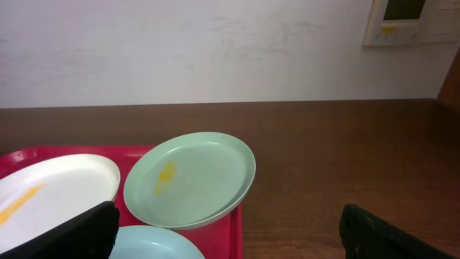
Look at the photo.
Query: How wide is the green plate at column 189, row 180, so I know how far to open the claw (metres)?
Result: The green plate at column 189, row 180 has a width of 0.185m.
